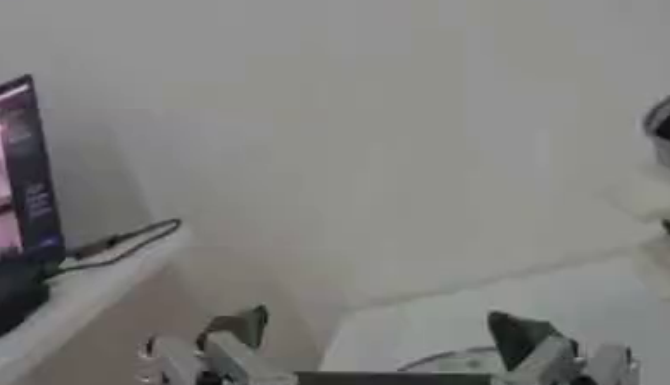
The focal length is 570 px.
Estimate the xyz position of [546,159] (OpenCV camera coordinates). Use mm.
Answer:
(266, -41, 705)

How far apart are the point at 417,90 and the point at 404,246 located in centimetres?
21.6

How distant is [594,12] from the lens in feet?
2.099

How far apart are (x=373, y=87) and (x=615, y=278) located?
374 mm

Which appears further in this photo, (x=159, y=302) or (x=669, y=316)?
(x=159, y=302)

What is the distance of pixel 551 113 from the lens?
0.687 meters

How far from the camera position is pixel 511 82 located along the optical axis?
0.690 meters

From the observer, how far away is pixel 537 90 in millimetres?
684

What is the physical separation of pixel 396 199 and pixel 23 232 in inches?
19.53

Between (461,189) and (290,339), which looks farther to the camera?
(290,339)

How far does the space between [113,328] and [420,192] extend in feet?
1.917

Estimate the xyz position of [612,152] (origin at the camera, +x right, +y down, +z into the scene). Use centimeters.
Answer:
(33.8, -4.8, 68.1)

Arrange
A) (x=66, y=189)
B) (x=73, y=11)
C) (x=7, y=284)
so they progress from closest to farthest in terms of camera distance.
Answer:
1. (x=7, y=284)
2. (x=73, y=11)
3. (x=66, y=189)

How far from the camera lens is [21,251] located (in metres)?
0.761

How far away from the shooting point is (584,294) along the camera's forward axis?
647mm

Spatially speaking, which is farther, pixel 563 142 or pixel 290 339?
pixel 290 339

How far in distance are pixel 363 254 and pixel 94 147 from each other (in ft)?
1.464

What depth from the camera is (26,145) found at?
2.499 feet

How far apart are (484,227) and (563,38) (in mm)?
256

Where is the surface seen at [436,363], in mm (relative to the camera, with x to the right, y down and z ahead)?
(111, 186, 623)

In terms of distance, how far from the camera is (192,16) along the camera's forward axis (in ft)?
2.564

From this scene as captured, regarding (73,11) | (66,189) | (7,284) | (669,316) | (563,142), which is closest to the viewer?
(669,316)

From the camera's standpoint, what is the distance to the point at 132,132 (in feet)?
2.819
